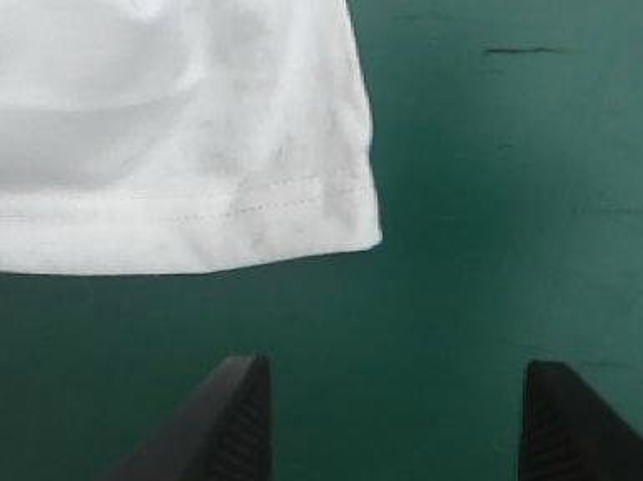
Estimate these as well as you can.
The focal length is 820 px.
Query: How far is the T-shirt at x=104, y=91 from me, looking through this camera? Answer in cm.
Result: Estimated at 20.9 centimetres.
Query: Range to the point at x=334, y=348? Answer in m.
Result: The depth is 0.229 metres.
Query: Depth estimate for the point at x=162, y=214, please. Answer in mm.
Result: Maybe 222 millimetres.
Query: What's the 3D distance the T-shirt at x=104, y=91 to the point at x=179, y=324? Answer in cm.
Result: That's roughly 6.7 centimetres.
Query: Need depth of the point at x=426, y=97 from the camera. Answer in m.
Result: 0.215 metres from the camera.
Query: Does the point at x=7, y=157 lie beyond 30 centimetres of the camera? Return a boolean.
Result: false
